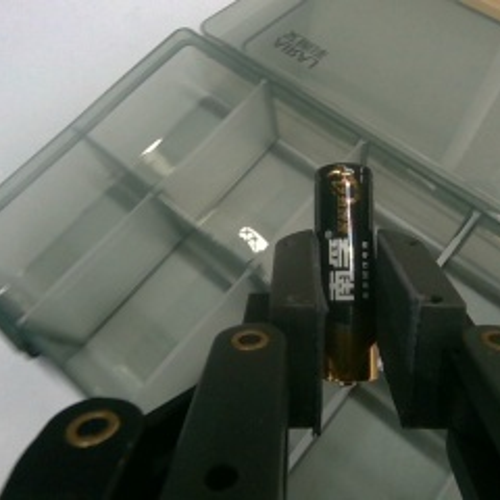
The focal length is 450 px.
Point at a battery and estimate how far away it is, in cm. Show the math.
Position in the image: (342, 196)
Edges: (342, 163), (349, 384)
Size in pixels = √((349 − 342)² + (384 − 163)²) = 221 px
Actual size ≈ 4.9 cm
Distance = focal length × actual size / size in pixels = 450 × 4.9 / 221 = 10.0 cm
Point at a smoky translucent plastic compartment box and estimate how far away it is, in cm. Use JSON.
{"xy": [111, 248], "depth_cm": 16.4}
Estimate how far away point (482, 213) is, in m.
0.15
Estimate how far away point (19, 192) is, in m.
0.17
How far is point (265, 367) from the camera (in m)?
0.07
